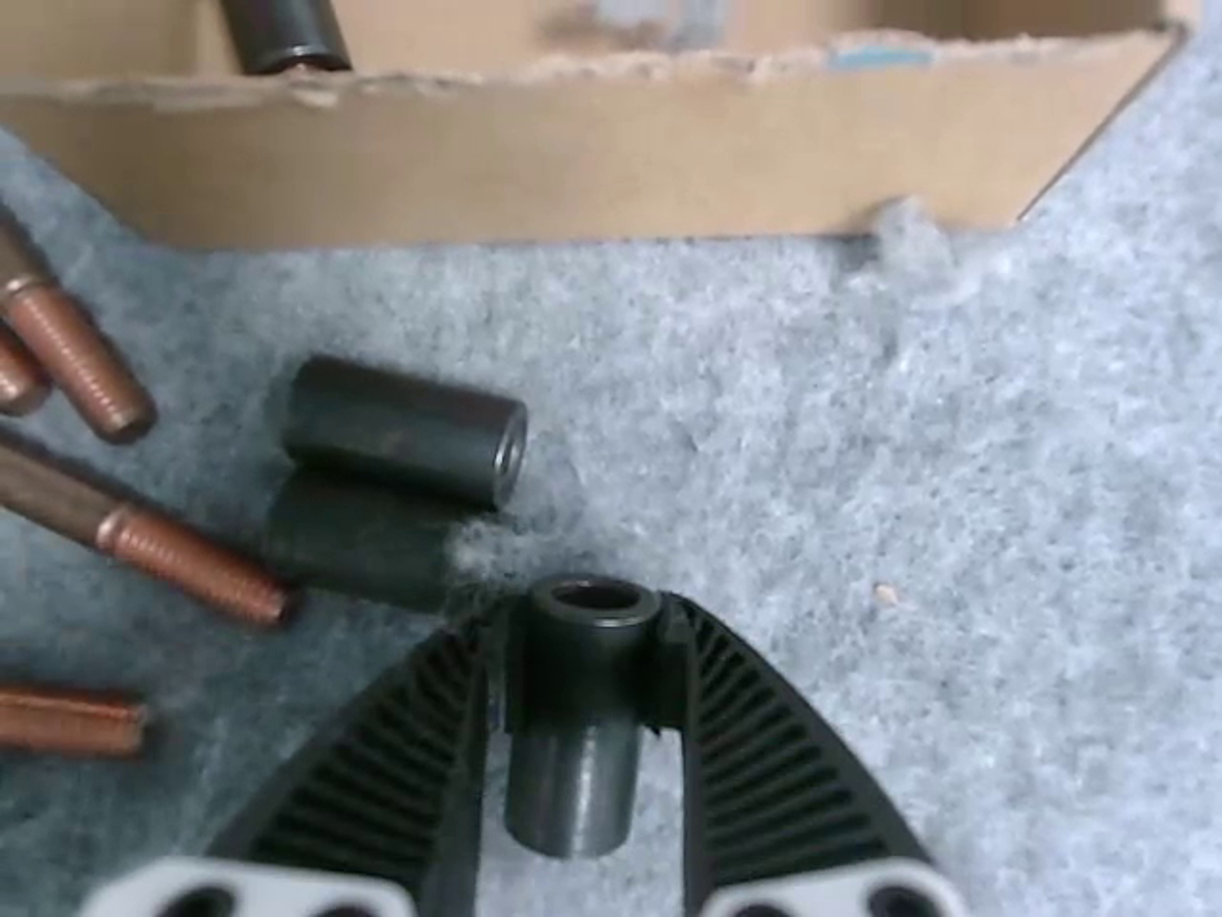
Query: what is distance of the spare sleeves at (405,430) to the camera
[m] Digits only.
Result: 0.127
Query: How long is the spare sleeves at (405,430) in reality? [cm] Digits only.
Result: 3.5
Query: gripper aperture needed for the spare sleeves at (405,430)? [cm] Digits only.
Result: 1.7
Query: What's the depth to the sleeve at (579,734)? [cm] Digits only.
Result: 11.1
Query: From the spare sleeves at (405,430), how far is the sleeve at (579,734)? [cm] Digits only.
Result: 5.0
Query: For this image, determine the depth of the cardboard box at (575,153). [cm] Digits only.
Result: 12.1
